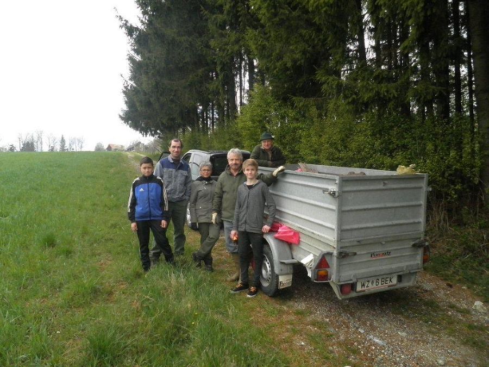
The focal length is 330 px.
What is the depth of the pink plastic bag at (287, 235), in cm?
406.6
